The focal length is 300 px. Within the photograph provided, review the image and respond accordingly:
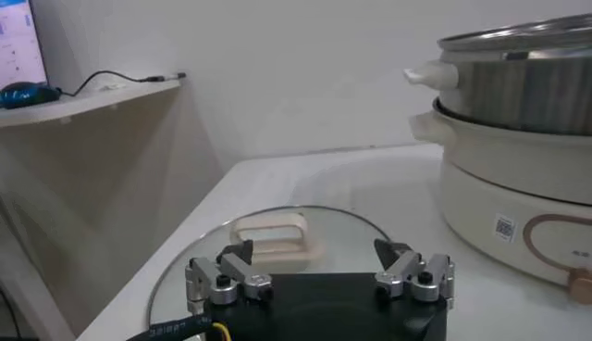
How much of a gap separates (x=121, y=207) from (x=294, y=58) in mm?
634

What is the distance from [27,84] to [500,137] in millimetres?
710

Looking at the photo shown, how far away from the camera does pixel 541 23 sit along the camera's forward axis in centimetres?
40.4

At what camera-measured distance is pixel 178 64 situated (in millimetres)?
694

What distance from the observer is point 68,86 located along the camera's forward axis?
75.3 cm

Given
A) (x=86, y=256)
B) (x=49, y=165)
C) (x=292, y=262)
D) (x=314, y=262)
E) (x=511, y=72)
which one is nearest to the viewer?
(x=511, y=72)

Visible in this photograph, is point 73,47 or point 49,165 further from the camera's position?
point 49,165

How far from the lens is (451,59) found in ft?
0.995

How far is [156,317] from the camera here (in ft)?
1.019

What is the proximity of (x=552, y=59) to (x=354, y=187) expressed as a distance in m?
0.339

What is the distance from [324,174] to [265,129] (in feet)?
0.676

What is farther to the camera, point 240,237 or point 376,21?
point 376,21

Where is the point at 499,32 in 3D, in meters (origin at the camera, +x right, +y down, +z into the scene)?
(0.271, -0.189, 0.405)

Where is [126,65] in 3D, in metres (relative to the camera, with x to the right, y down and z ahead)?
(-0.409, -0.255, 0.713)

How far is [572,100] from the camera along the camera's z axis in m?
0.218

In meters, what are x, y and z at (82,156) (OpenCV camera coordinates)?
(-0.582, -0.046, 0.810)

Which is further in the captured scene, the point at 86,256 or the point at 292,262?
the point at 86,256

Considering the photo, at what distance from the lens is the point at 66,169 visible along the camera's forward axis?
2.731 ft

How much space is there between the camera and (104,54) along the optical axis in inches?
28.02

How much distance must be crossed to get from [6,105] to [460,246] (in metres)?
0.718

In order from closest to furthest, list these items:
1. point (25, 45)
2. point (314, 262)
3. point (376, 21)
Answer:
1. point (314, 262)
2. point (376, 21)
3. point (25, 45)

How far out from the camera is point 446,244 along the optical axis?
0.359 meters

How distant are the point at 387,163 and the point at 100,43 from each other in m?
0.707
